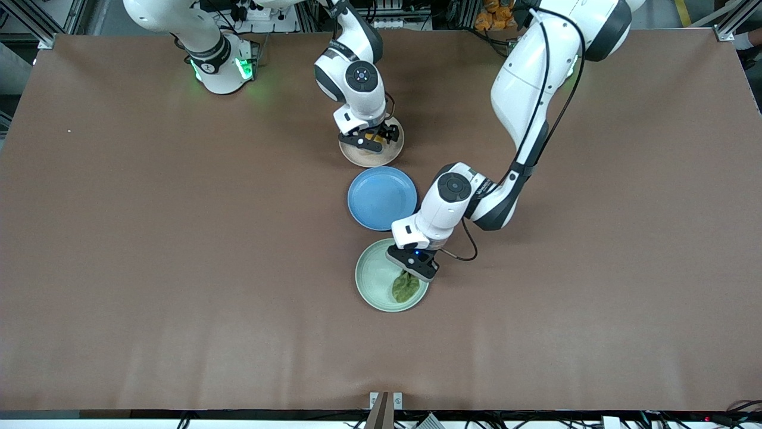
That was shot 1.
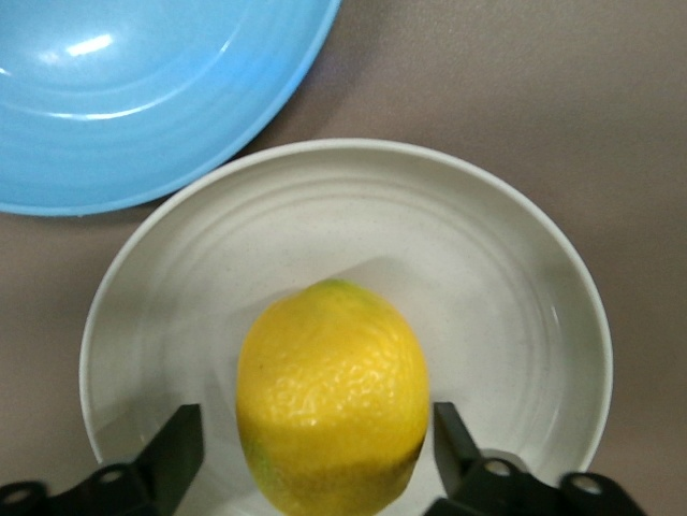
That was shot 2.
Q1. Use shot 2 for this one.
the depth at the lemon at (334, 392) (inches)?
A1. 4.7 inches

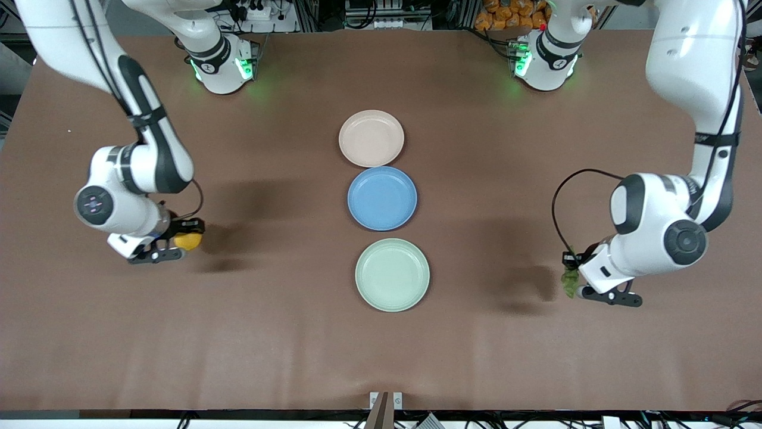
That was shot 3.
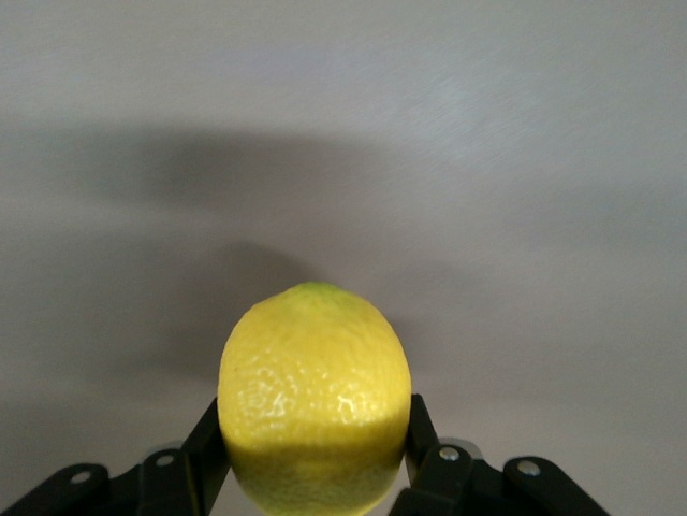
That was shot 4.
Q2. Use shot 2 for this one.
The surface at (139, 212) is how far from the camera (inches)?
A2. 6.1 inches

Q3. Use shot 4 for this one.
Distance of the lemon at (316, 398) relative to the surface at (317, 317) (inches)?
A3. 1.0 inches

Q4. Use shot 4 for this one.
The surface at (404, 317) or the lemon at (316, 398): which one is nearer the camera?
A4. the lemon at (316, 398)

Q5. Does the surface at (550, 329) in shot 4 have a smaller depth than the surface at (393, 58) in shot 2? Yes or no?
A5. no

